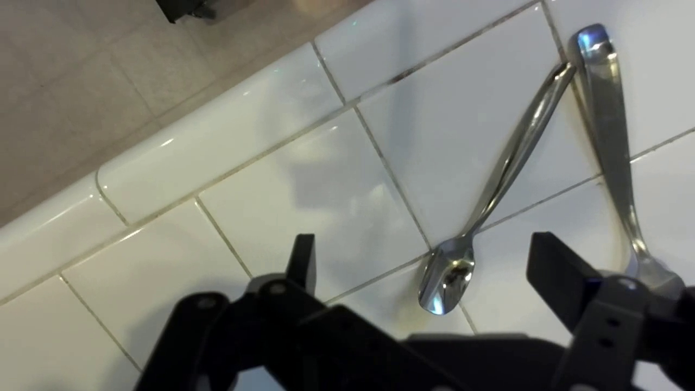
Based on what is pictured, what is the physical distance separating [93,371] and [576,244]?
347 mm

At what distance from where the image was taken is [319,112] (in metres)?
0.23

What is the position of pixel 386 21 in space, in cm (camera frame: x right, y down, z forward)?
(2.0, -9.5, 21.4)

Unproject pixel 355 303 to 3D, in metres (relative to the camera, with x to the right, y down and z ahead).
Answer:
(0.004, 0.071, 0.269)

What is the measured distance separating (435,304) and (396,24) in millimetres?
168

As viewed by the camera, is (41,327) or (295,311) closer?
(295,311)

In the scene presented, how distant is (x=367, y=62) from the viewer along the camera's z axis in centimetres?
22.1

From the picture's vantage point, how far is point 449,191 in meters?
0.24

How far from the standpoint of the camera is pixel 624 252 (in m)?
0.25

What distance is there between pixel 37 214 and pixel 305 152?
0.18m

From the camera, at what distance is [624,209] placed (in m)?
0.24

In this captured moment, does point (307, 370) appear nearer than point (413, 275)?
Yes

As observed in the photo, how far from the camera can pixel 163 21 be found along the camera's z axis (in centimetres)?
113.5

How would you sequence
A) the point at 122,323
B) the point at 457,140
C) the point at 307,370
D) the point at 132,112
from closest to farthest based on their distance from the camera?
1. the point at 307,370
2. the point at 457,140
3. the point at 122,323
4. the point at 132,112

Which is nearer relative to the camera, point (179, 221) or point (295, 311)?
point (295, 311)

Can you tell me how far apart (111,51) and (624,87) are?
4.334ft

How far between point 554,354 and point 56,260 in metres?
0.30

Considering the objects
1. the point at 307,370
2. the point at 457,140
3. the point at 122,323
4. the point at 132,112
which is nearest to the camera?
the point at 307,370

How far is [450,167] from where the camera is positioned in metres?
0.24

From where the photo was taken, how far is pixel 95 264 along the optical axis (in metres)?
0.26

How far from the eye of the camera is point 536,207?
0.24 meters

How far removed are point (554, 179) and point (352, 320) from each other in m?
0.19

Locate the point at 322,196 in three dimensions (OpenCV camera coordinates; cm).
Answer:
(-1.7, -0.1, 24.6)
